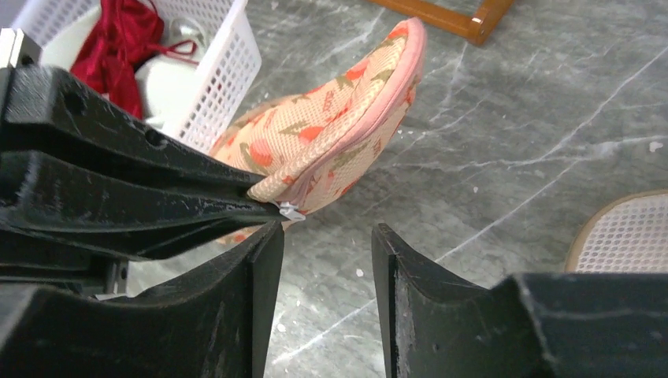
(1) How far does the camera sit from the spot at pixel [42, 89]? A rough figure will do. Reply in plain English.
Solution: 105 millimetres.
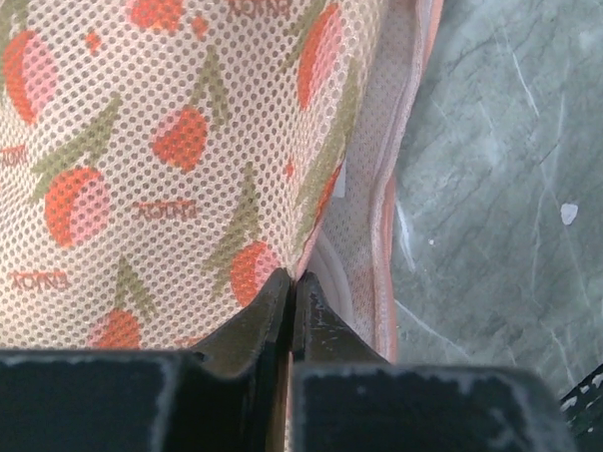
(2) How far does the camera sit from the spot at pixel [252, 22]? A rough figure will do. Reply in plain English.
Solution: 141 millimetres.
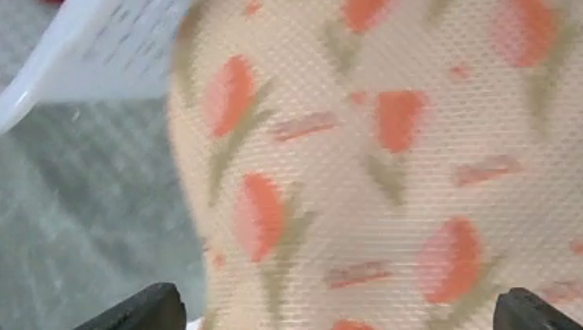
(3) How far does the camera sit from the spot at pixel [541, 258]? A rough figure will do. Reply in plain English.
Solution: 206 millimetres.
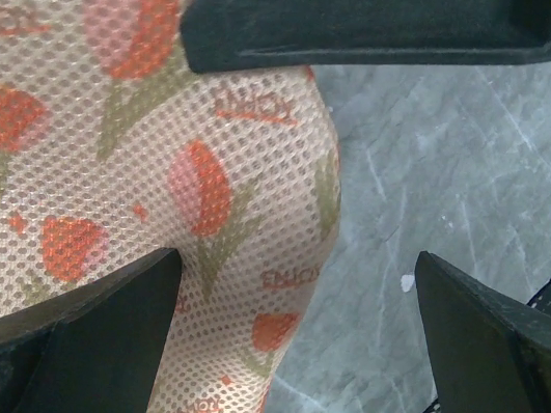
(4) How far does the camera sit from the spot at pixel [408, 188]? A rough figure will do. Reply in plain English.
Solution: 250 millimetres.
